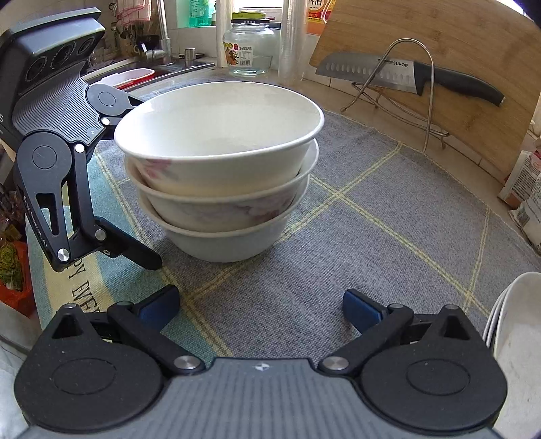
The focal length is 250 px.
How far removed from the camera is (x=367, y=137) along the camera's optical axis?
29.5cm

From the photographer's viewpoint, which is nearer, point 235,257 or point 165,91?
point 235,257

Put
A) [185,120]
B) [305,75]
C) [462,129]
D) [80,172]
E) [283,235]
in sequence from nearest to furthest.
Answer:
[80,172] < [185,120] < [283,235] < [462,129] < [305,75]

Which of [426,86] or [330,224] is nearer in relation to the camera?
[330,224]

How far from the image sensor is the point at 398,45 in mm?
237

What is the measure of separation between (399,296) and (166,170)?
16.5cm

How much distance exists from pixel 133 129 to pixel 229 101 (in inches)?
2.78

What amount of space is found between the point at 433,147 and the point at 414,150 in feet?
0.180

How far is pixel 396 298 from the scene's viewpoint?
15.3cm

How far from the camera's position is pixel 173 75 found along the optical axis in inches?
19.46

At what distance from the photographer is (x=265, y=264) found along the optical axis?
0.172 meters

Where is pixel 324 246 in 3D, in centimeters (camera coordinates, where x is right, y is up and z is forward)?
(4.7, -1.2, 18.3)

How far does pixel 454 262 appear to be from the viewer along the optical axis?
0.561 feet

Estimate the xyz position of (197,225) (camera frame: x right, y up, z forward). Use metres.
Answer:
(-0.033, 0.002, 0.126)

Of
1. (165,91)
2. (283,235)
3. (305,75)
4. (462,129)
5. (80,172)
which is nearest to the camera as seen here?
(80,172)

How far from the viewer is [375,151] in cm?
27.3

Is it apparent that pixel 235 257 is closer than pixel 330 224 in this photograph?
Yes

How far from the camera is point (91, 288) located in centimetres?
15.1

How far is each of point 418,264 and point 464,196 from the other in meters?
0.149

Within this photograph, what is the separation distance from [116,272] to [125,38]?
132.8 cm

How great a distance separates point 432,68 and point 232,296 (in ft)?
1.090

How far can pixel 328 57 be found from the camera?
0.324 metres

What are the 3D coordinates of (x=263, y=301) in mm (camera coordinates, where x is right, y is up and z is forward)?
(1, -45, 155)
